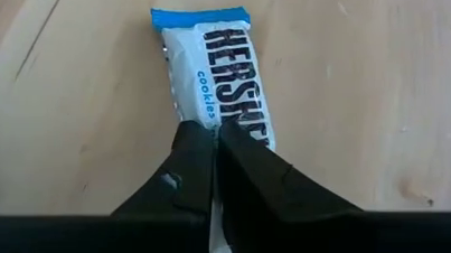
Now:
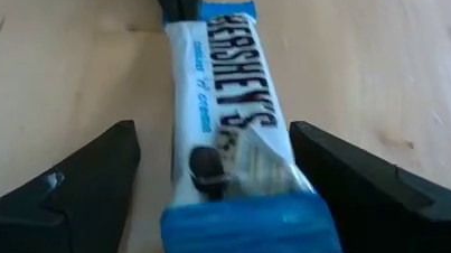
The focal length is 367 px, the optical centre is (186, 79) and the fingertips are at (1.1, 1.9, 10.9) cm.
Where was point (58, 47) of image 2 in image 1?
[105, 33]
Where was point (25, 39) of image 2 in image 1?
[75, 17]
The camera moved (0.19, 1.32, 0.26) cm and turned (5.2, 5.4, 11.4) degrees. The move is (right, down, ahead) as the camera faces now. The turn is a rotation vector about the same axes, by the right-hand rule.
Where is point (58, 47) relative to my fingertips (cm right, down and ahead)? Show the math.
Match in image 1: (105, 33)
Lens distortion: small
With the camera's turn undone = (105, 33) rotated by (-5.2, -5.4, -11.4) degrees = (64, 86)
Disparity in y = 86 - 47 = 39 px
Pixels from centre = 86 - 79 = 7 px
Depth = (focal length * move down - pixels from centre * move ahead) / disparity = (367 * 1.32 - 7 * 0.26) / 39 = (484.44 - 1.82) / 39 = 482.62 / 39 = 12.4 cm
Right of the camera = (x - centre x) * depth / focal length = (58 - 186) * 12.4 / 367 = -4.3 cm
Down from the camera = (y - centre y) * depth / focal length = (47 - 79) * 12.4 / 367 = -1.1 cm
Offset = (right, down, depth) - fingertips = (-4.3, -1.1, 12.4) - (1.1, 1.9, 10.9) = (-5.4, -3.0, 1.5) cm
Would the fingertips close on that exact spot? no
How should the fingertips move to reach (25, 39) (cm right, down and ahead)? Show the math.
Match in image 1: (75, 17)
Lens distortion: small
With the camera's turn undone = (75, 17) rotated by (-5.2, -5.4, -11.4) degrees = (30, 76)
Disparity in y = 76 - 39 = 37 px
Pixels from centre = 76 - 79 = -3 px
Depth = (focal length * move down - pixels from centre * move ahead) / disparity = (367 * 1.32 - (-3) * 0.26) / 37 = (484.44 - (-0.78)) / 37 = 485.22 / 37 = 13.1 cm
Right of the camera = (x - centre x) * depth / focal length = (25 - 186) * 13.1 / 367 = -5.7 cm
Down from the camera = (y - centre y) * depth / focal length = (39 - 79) * 13.1 / 367 = -1.4 cm
Offset = (right, down, depth) - fingertips = (-5.7, -1.4, 13.1) - (1.1, 1.9, 10.9) = (-6.8, -3.3, 2.2) cm
Would the fingertips close on that exact spot? no
